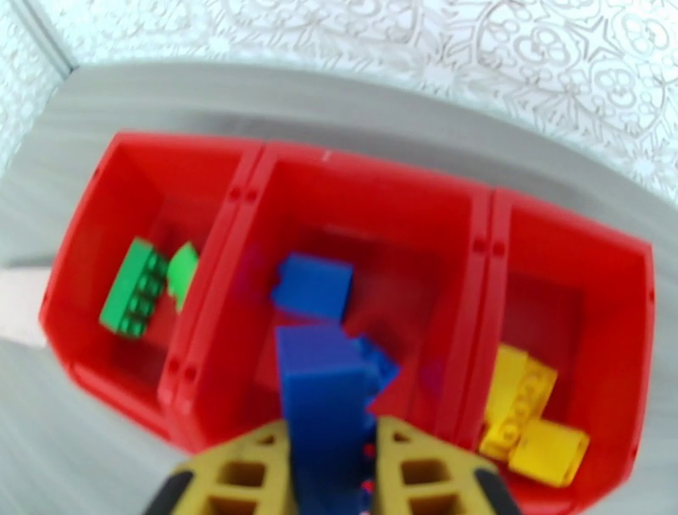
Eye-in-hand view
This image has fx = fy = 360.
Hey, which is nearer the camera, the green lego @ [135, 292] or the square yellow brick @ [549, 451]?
square yellow brick

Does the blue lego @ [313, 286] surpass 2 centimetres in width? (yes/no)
yes

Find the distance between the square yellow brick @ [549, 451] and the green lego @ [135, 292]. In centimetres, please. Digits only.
27.7

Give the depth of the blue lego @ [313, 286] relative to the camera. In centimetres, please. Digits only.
19.7

